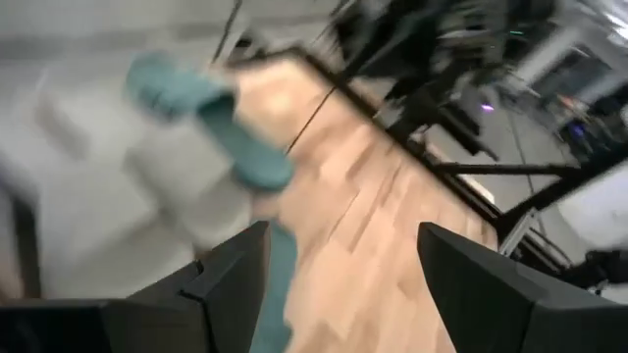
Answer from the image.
Is the teal slide at [211, 122] positioned to the left or right of the gripper in this frame?

Left.

How far ahead of your fingertips is the teal slide at [211, 122], counting only the way the gripper faces? [centimetres]

32.0 centimeters.

